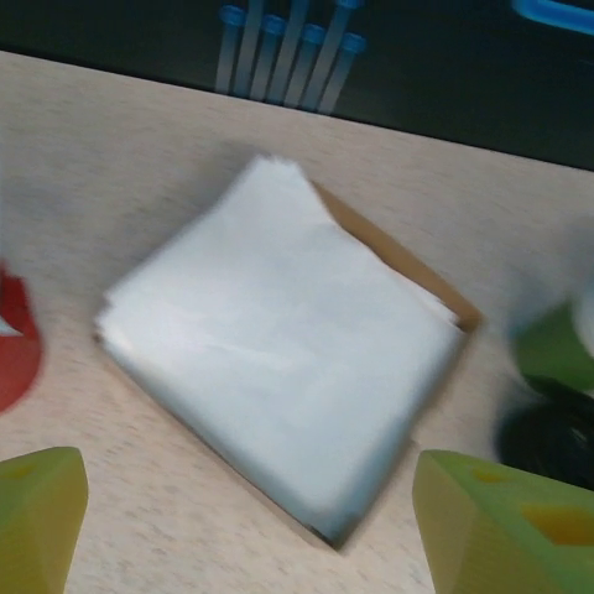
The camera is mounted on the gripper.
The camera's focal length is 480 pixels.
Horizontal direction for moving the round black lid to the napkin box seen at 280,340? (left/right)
left
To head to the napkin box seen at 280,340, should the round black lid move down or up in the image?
up
